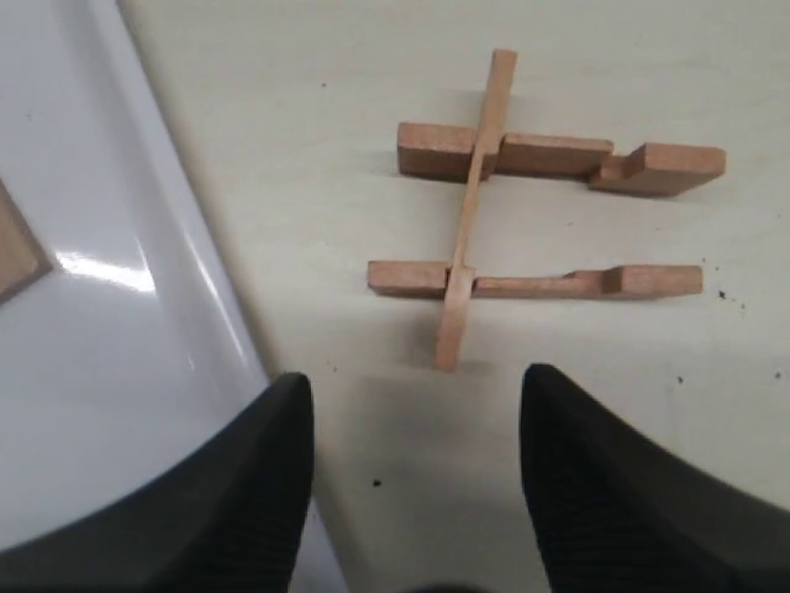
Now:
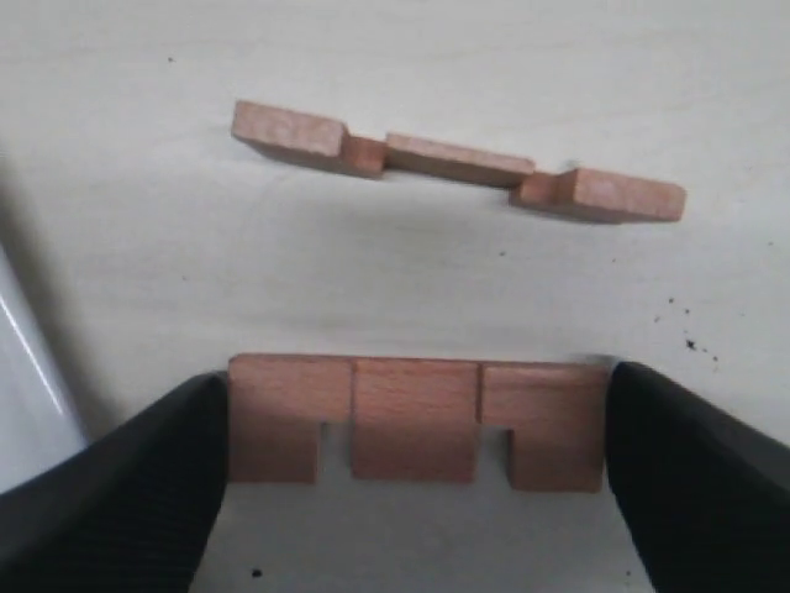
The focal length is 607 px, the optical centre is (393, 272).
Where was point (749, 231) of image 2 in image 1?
[762, 212]
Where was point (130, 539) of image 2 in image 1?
on the gripper
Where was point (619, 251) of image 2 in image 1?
[666, 224]
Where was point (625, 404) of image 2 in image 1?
on the gripper
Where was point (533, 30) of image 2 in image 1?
[599, 70]
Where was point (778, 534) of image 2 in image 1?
on the gripper
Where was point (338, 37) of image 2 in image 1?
[462, 73]
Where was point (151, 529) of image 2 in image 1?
on the gripper
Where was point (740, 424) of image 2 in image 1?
on the gripper
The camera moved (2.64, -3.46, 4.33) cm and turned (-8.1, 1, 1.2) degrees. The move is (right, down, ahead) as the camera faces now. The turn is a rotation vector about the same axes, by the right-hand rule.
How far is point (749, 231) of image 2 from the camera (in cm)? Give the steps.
In image 1: (762, 212)
Lens distortion: small
Corrected for the turn = (762, 212) rotated by (8.1, -1, -1.2) degrees = (754, 117)
Disparity in y = 117 - 231 = -114 px
Pixels from centre = 117 - 272 = -155 px
Depth = (focal length · move down - pixels from centre · move ahead) / disparity = (607 · (-3.46) - (-155) · 4.33) / (-114) = (-2100.22 - (-671.15)) / (-114) = -1429.07 / (-114) = 12.5 cm
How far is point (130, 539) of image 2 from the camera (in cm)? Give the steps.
In image 1: it moves with the camera, so can't triangulate
Depth by eye ≈ 8.2 cm
